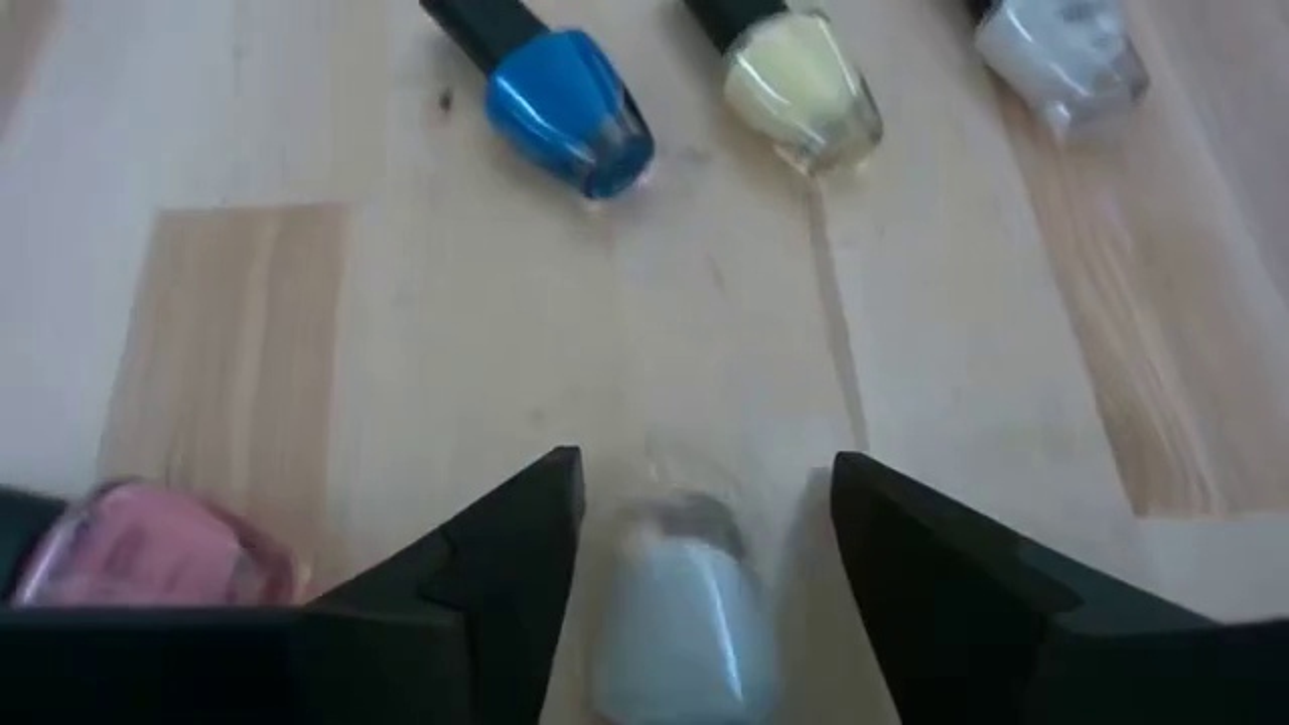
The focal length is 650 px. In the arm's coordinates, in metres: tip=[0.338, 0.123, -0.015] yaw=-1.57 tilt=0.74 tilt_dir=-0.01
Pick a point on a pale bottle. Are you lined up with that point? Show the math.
Pale bottle: at (685, 593)
Where the gripper would land if lowered vertically: (706, 482)
Gap right in the image ≈ -0.005 m
Gap up in the image ≈ -0.019 m
Image right, in the arm's axes = (cos(yaw), sin(yaw)) = (cos(-1.57), sin(-1.57)) = (0.001, -1.000)
Image up, in the arm's axes = (-sin(yaw), cos(yaw)) = (1.000, 0.001)
Move = gap right * image right + gap up * image up = -0.005 * (0.001, -1.000) + (-0.019) * (1.000, 0.001) = (-0.019, 0.005) m
Goal = tip + move = (0.338, 0.123) + (-0.019, 0.005) = (0.319, 0.128) m
Distance to move = sqrt((-0.019)^2 + 0.005^2) = 0.01965 m
Lined up (within 0.02 m)? 0.01965 < 0.02, so yes
